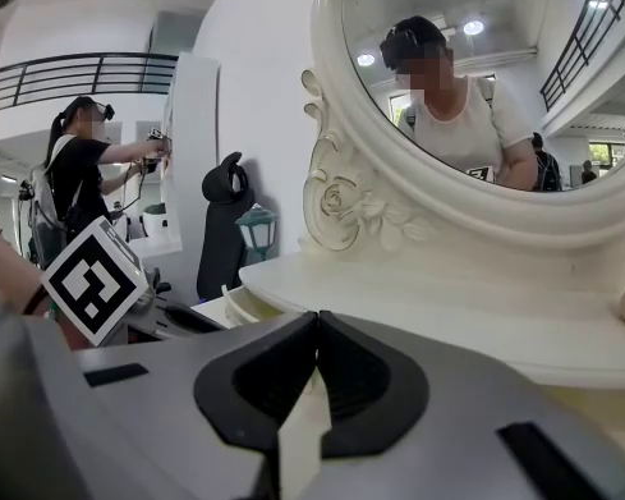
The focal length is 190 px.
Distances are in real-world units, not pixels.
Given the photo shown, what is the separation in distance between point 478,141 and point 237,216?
0.610m

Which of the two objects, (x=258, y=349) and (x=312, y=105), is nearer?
(x=258, y=349)

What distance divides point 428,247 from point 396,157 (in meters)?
0.110

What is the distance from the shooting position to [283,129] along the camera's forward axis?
0.487m

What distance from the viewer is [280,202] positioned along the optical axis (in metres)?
0.565

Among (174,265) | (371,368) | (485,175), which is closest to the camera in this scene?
(371,368)

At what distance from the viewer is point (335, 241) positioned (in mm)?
300

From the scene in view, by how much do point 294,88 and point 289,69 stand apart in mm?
79

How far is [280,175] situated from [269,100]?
10.65 inches

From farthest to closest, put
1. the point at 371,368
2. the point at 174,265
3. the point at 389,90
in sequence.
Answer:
the point at 174,265, the point at 389,90, the point at 371,368

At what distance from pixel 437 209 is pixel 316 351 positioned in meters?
0.173

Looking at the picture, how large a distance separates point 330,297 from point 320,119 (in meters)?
0.260

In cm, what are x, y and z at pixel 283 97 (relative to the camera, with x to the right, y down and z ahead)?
(-9.3, -44.1, 45.7)

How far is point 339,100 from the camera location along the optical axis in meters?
0.216

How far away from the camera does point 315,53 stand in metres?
0.215

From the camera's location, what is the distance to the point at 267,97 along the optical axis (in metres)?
0.510

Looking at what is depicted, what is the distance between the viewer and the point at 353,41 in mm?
189

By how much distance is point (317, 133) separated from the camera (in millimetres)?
274

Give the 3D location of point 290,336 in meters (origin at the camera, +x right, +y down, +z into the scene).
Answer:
(-0.010, 0.040, 0.088)

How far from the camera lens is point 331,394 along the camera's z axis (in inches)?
3.93

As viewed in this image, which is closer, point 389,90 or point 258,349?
point 258,349

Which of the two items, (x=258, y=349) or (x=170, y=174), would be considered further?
(x=170, y=174)

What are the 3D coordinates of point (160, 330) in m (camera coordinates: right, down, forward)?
(-0.129, 0.073, 0.140)
